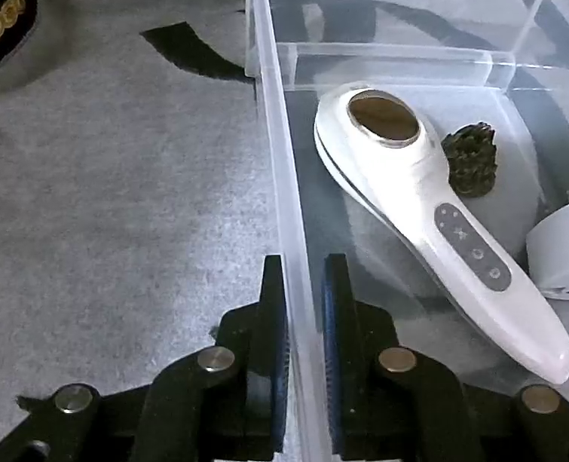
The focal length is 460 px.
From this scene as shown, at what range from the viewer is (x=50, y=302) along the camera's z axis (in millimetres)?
166

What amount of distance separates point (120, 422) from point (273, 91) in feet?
0.307

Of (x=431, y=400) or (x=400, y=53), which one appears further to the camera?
(x=400, y=53)

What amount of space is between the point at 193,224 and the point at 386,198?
78mm

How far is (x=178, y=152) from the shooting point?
0.668 ft

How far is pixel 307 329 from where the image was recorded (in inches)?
3.77

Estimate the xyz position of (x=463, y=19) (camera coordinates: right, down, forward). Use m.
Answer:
(0.092, -0.106, 0.207)

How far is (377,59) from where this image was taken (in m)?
0.226

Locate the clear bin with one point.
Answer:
(458, 58)

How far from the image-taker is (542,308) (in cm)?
15.6

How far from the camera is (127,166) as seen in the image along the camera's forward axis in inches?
7.80

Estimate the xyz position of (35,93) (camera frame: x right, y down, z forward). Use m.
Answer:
(-0.129, -0.065, 0.204)

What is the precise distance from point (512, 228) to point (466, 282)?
2.30 inches

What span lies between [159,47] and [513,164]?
200 mm

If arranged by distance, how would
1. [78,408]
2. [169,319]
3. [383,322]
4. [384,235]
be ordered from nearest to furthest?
[78,408], [383,322], [169,319], [384,235]

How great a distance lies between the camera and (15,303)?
16.3 centimetres

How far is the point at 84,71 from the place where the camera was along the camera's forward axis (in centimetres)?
21.7

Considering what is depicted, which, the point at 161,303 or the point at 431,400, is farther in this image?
the point at 161,303
